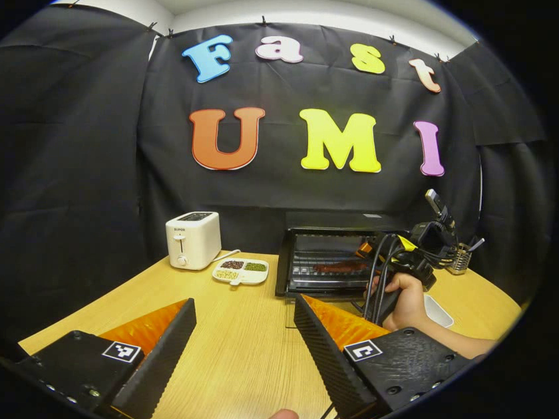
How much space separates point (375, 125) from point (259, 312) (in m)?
0.874

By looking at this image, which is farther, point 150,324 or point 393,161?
point 393,161

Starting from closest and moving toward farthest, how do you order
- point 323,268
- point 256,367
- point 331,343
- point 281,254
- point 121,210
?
point 331,343
point 256,367
point 281,254
point 323,268
point 121,210

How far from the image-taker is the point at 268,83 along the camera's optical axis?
743mm

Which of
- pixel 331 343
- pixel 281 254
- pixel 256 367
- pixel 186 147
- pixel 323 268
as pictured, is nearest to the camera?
pixel 331 343

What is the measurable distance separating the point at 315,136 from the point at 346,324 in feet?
2.621

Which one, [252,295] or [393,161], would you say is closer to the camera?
[252,295]

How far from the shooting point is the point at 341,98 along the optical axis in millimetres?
767

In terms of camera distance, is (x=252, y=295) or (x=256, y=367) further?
(x=252, y=295)

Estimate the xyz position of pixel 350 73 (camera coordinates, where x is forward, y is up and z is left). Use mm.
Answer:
(743, 693, -354)

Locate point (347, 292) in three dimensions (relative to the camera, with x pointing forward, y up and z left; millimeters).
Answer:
(451, -220, -168)

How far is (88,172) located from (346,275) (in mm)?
863

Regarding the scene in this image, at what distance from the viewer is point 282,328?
0.350 m

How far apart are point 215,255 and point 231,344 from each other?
0.411m

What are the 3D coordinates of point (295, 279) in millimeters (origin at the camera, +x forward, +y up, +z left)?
(474, -184, -42)

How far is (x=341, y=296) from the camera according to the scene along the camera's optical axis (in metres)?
0.448

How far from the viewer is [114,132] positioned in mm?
556

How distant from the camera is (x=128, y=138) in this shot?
618 millimetres

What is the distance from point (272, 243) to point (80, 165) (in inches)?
30.99

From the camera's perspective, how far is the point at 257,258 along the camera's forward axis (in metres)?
0.718

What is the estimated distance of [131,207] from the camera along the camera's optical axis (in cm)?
67.3

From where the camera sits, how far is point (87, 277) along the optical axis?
1.608ft

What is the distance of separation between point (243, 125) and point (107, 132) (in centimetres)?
52.8
